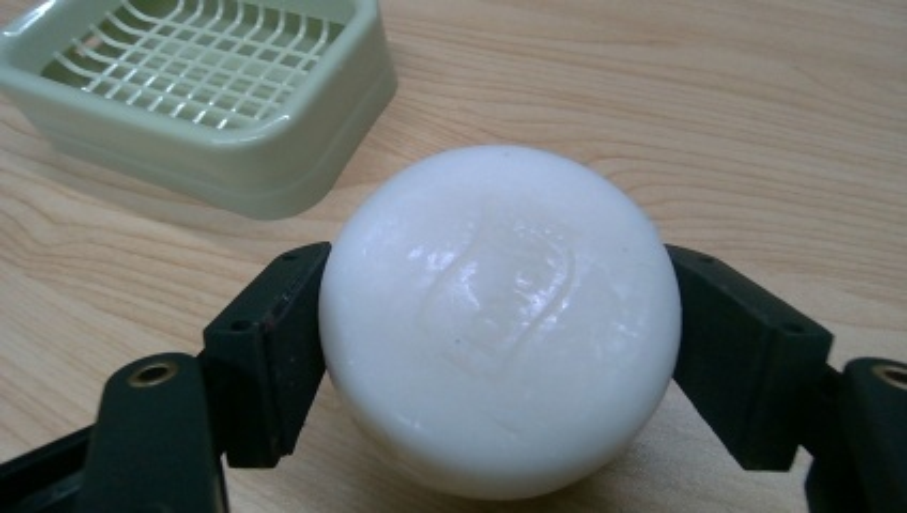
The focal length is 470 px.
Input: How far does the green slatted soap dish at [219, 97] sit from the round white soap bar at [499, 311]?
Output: 14.1 centimeters
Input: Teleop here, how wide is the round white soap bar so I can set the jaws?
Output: 5.9 centimeters
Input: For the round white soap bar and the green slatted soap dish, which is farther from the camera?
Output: the green slatted soap dish
